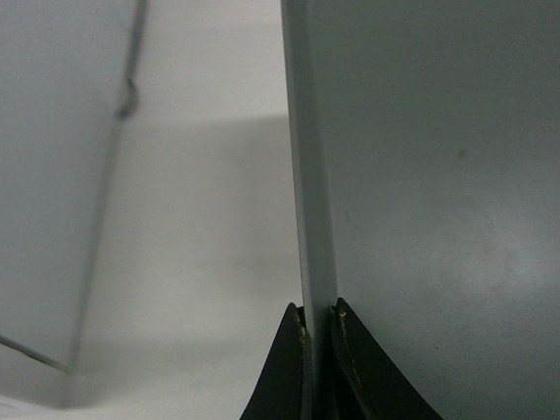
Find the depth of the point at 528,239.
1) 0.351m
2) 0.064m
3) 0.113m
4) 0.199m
3
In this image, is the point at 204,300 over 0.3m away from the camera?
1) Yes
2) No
2
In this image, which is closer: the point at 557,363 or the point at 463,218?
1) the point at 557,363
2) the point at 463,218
1
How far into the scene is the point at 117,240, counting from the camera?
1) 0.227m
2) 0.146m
1
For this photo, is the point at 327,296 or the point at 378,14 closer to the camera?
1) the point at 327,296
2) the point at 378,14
1
